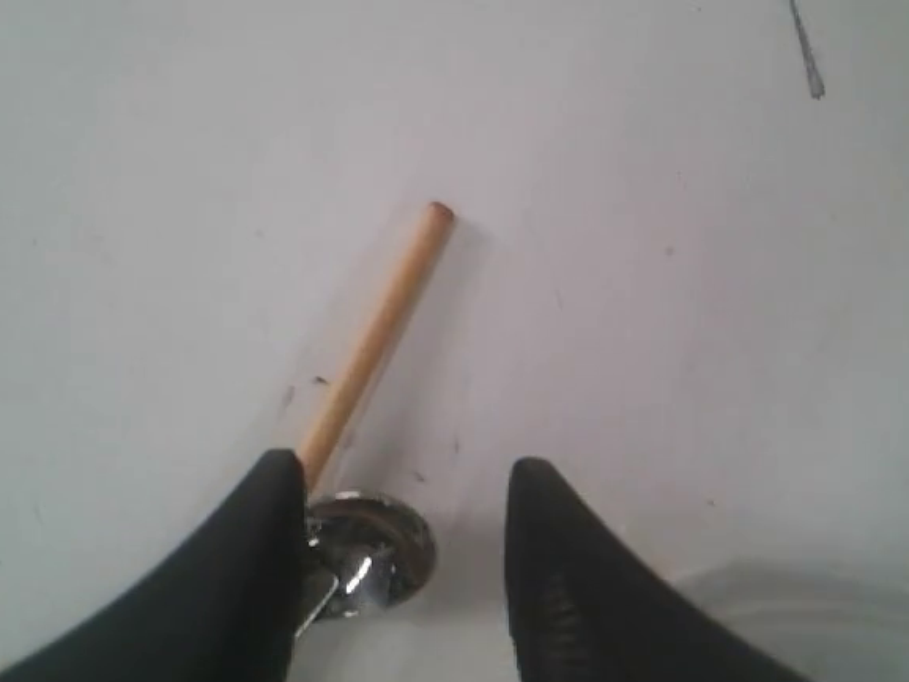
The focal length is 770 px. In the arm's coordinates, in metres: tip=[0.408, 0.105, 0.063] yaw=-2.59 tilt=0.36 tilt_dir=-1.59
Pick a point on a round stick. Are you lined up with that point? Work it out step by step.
Round stick: pixel (380, 334)
Going straight down, the gripper lands at: (361, 467)
Error right in the picture ≈ 0.004 m
Error up in the picture ≈ 0.031 m
Picture right, in the arm's axes = (cos(yaw), sin(yaw)) = (cos(-2.59), sin(-2.59)) = (-0.852, -0.524)
Picture up, in the arm's axes = (-sin(yaw), cos(yaw)) = (0.524, -0.852)
Move = error right × picture right + error up × picture up = 0.004 × (-0.852, -0.524) + 0.031 × (0.524, -0.852) = (0.013, -0.029) m
Goal = tip + move = (0.408, 0.105) + (0.013, -0.029) = (0.421, 0.076) m
Distance to move = √(0.013² + (-0.029)²) = 0.032 m
Lined up (within 0.02 m)? 0.032 ≥ 0.02, so no
